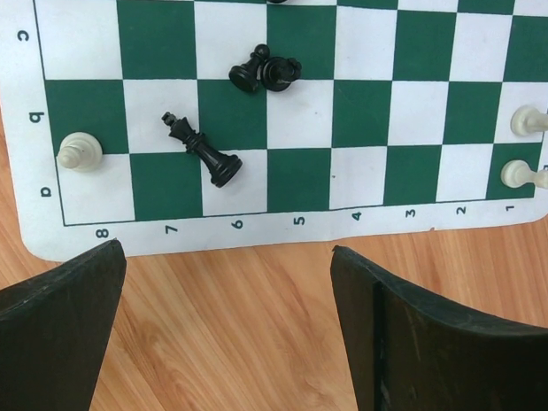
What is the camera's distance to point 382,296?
0.318ft

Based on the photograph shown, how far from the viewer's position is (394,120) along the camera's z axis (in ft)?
0.749

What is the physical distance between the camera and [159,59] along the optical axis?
0.609 feet

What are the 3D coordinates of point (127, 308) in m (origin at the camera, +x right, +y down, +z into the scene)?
(-0.086, 0.060, 0.214)

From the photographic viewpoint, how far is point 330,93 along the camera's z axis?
214 millimetres

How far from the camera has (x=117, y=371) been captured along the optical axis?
22.2 cm

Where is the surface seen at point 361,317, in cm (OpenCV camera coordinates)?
(2.5, 3.2, 11.2)

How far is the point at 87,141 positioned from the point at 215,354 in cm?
14.9

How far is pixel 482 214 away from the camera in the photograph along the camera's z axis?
263 mm

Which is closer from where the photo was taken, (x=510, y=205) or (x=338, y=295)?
(x=338, y=295)

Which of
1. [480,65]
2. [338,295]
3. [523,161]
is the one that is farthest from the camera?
[523,161]

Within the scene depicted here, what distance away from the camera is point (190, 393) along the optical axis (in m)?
0.239

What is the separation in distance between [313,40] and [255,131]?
57mm

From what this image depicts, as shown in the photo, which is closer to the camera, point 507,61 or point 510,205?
point 507,61

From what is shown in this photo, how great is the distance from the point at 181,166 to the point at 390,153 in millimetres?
124

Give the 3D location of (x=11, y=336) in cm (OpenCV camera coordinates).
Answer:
(-5.4, 2.7, 7.3)

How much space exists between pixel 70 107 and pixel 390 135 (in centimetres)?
17.7

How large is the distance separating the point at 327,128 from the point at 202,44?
81 millimetres

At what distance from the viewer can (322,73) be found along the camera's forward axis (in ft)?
0.689

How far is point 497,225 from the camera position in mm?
268

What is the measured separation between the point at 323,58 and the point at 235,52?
0.048 metres

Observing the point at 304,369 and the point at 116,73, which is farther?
the point at 304,369

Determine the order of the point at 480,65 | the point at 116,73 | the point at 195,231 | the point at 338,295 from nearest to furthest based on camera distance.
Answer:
the point at 338,295 → the point at 116,73 → the point at 195,231 → the point at 480,65
